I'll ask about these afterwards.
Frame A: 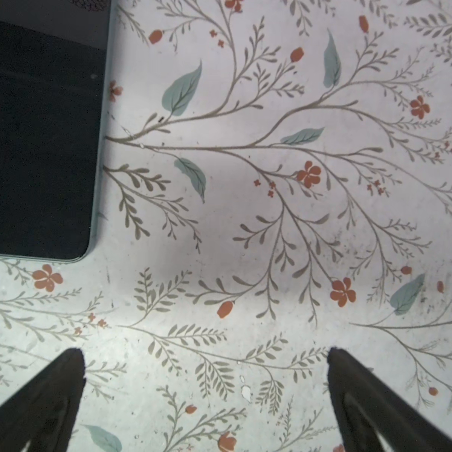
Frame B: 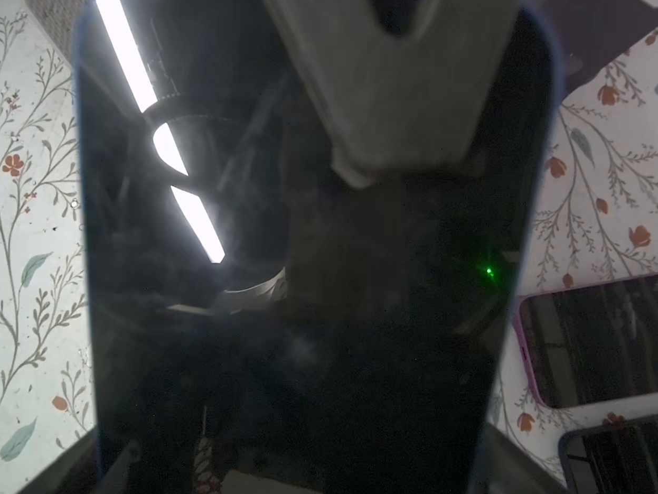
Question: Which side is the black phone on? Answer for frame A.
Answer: left

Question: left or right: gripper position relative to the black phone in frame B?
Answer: left

